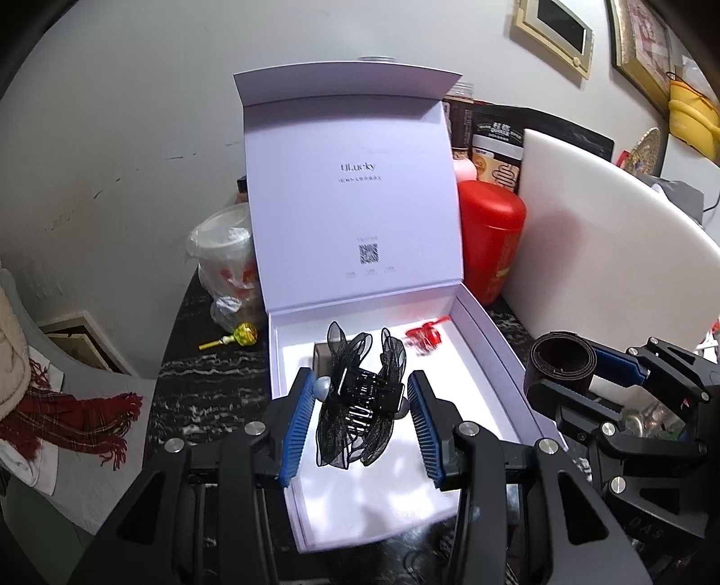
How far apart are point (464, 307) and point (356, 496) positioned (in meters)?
0.235

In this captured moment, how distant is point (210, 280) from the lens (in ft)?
0.901

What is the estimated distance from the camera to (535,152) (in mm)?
235

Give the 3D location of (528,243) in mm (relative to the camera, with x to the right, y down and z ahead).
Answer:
(216, -78, 298)

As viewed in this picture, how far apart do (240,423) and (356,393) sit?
0.193m

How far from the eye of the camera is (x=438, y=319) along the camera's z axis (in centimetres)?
34.0

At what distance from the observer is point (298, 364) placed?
29.1cm

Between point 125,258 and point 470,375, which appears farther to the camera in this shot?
point 125,258

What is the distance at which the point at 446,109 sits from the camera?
0.283 meters

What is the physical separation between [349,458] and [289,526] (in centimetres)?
14.5

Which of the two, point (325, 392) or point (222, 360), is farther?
point (222, 360)

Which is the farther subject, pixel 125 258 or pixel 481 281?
pixel 125 258

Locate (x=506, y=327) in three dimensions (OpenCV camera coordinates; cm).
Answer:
(19.9, 3.1, 33.6)

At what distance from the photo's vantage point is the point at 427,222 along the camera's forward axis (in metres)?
0.282

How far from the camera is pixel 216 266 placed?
26.2cm

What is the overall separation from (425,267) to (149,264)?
52.8cm

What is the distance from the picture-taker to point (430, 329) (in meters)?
0.308

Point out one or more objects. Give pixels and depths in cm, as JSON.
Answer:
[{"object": "red canister", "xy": [490, 239], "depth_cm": 28.3}, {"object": "lid", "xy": [355, 189], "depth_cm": 25.9}, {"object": "white gift box", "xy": [508, 400], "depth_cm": 24.0}]
